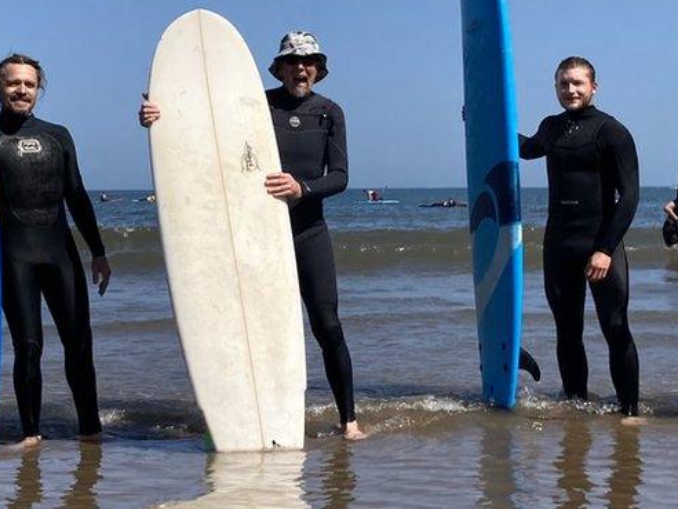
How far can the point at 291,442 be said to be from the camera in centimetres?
457

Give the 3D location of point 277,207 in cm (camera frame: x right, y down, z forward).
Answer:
(-25, -19, 466)

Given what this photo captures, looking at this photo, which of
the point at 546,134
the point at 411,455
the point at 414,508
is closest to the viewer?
the point at 414,508

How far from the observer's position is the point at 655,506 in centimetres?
346

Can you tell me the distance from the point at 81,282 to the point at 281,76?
47.0 inches

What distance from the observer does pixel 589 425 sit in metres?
4.94

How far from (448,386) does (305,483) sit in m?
2.58

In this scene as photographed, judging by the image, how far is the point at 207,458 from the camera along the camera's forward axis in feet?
14.6

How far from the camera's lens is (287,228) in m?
4.67

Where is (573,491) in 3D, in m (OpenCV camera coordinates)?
(0.77, 0.78, 3.68)

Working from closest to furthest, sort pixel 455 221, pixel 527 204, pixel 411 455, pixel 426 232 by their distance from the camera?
pixel 411 455 → pixel 426 232 → pixel 455 221 → pixel 527 204

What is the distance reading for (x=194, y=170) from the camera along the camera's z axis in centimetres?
470

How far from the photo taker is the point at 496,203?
5449 mm

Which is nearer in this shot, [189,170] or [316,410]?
[189,170]

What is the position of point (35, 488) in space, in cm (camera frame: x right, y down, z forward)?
(-104, 80, 395)

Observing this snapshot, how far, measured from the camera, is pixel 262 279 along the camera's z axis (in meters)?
4.70

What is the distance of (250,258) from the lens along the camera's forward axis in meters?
4.68

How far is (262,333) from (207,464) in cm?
63

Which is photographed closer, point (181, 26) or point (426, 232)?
point (181, 26)

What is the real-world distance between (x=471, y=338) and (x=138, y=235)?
1654 centimetres

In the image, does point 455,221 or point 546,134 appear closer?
point 546,134

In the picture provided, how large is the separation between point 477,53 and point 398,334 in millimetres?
3603

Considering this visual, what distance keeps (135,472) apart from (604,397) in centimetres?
264
